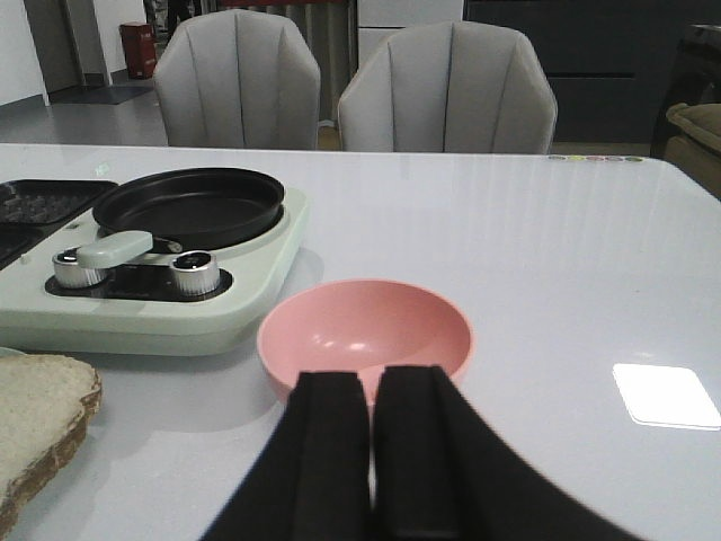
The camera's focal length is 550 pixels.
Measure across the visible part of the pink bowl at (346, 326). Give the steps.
Actual span ~ 12.9 cm
Edge pixels: (258, 336), (472, 347)
Span in pixels = sqrt((472 - 258)**2 + (347 - 336)**2) = 214 px
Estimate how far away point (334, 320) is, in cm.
39.2
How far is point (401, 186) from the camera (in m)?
0.749
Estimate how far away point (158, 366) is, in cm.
40.4
